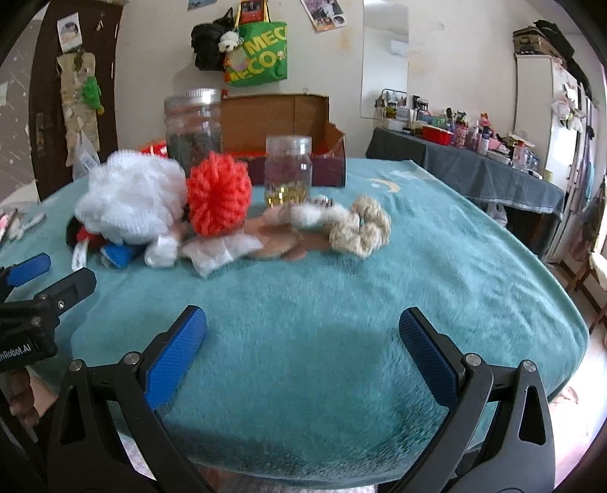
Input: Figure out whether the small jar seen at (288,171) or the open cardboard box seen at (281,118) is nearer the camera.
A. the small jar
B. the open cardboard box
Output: A
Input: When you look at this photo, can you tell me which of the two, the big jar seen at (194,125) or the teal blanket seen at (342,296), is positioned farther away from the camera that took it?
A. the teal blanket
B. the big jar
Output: B
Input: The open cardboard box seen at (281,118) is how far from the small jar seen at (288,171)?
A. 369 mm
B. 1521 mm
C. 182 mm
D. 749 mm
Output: A
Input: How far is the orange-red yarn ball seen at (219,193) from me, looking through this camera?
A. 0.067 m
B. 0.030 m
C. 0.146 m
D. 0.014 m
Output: C
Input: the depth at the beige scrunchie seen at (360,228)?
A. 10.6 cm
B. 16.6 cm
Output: B
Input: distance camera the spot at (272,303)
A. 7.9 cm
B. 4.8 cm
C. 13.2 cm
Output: C
